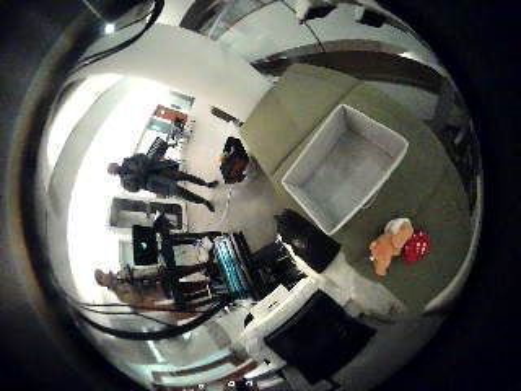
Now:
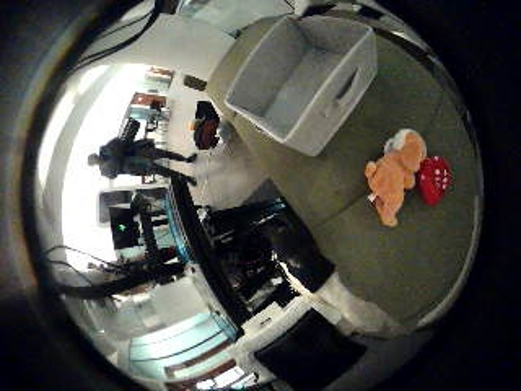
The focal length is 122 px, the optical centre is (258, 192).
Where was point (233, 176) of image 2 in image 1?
[254, 211]
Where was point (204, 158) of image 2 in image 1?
[225, 187]
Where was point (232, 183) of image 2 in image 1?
[252, 216]
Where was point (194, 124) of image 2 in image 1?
[222, 157]
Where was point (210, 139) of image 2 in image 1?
[238, 175]
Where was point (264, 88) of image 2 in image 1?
[309, 169]
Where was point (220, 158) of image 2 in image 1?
[243, 192]
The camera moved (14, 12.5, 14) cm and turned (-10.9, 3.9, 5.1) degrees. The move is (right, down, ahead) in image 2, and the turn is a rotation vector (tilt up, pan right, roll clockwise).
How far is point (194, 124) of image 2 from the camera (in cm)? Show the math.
Same point in image 1: (222, 157)
Lens distortion: too large to triangulate
Depth by eye ~ 121.1 cm
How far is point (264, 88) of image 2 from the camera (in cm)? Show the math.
Same point in image 1: (309, 169)
Lens distortion: too large to triangulate
Depth by eye ~ 30.4 cm
